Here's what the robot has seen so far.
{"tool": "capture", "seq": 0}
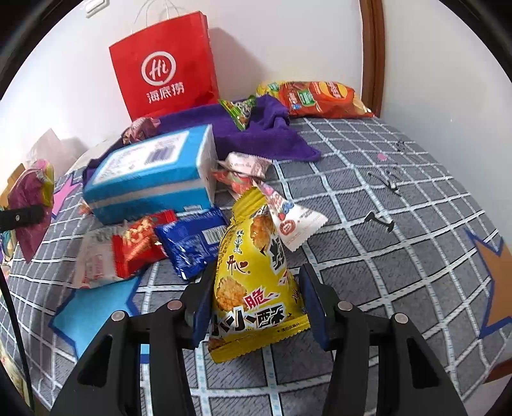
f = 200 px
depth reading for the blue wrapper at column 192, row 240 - 5.6 inches
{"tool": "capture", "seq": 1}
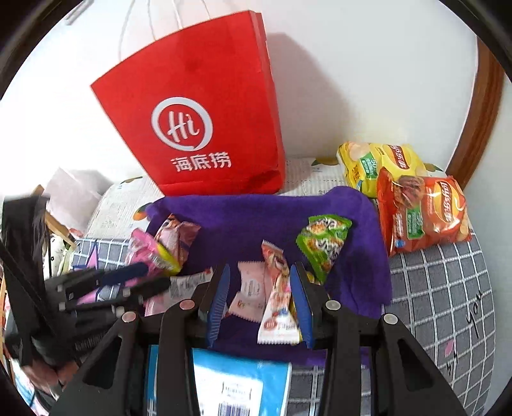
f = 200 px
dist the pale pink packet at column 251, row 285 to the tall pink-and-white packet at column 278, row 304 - 1.8 inches
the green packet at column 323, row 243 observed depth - 8.3 inches
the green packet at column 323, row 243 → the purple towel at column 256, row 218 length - 4.4 inches
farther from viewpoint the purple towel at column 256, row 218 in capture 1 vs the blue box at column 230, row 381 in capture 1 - the purple towel
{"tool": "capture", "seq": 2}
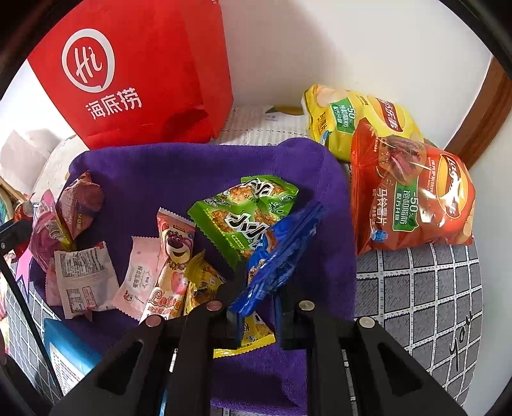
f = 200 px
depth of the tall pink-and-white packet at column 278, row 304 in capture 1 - 7.3 inches
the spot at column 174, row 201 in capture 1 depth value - 12.1 inches
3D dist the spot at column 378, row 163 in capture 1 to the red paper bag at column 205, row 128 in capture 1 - 10.0 inches
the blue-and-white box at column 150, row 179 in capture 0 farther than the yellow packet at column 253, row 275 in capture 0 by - 2.8 inches
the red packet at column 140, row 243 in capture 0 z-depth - 5.5 inches
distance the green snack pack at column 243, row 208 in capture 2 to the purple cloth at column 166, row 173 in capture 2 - 4.4 inches
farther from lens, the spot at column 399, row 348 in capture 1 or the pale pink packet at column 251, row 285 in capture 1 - the pale pink packet at column 251, row 285 in capture 1
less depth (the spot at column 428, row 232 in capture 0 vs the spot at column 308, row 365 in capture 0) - the spot at column 308, row 365 in capture 0
